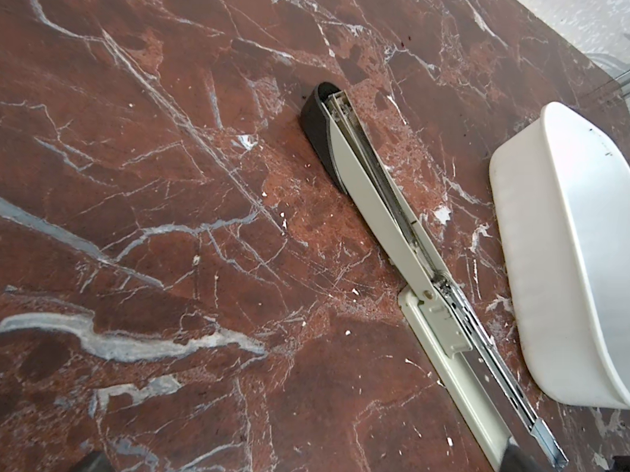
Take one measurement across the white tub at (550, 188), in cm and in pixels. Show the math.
True size: about 21.2 cm
Edge pixels: (536, 121), (624, 407)
Apparent size = sqrt((624 - 536)^2 + (407 - 121)^2) = 299 px
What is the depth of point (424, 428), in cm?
25.0
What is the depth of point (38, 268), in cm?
16.7
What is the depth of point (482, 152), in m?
0.392
